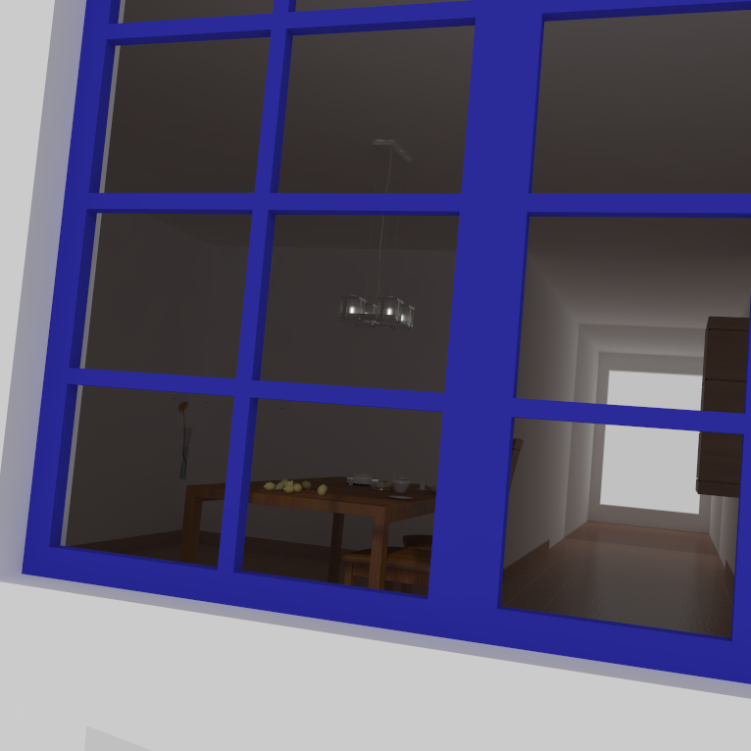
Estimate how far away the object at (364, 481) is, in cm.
474.1
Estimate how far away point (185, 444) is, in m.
4.048
